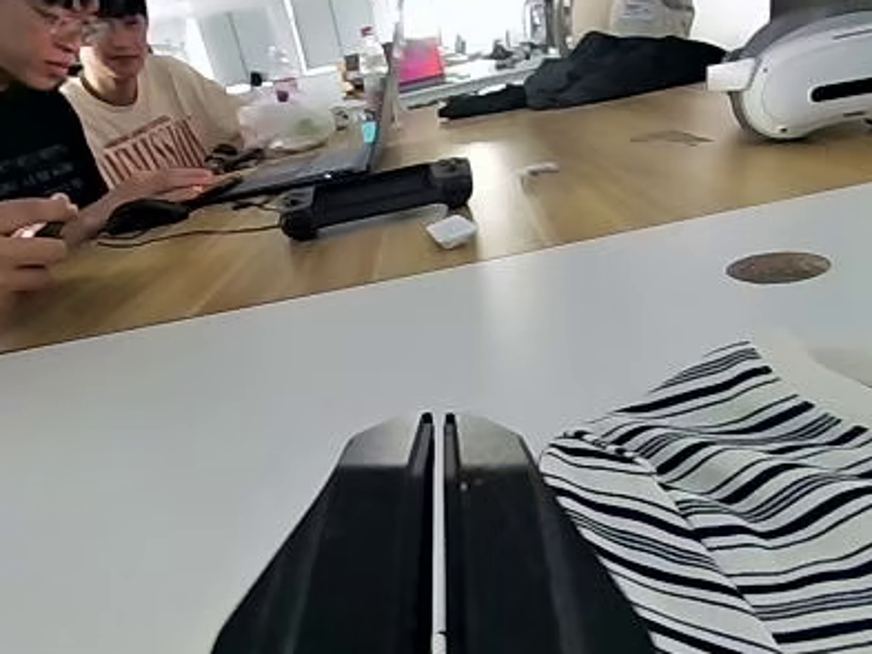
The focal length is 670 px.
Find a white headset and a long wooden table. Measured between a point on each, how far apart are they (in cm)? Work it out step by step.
White headset: at (839, 60), depth: about 57.7 cm
Long wooden table: at (673, 160), depth: about 61.3 cm
Difference across the image: about 15.0 cm
Depth difference = 61.3 - 57.7 = 3.6 cm
Total distance = sqrt(difference across the image^2 + depth difference^2) = sqrt(15.0^2 + 3.6^2) = 15.4 cm
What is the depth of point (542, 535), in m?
0.07
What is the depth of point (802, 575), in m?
0.17
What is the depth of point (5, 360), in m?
0.46
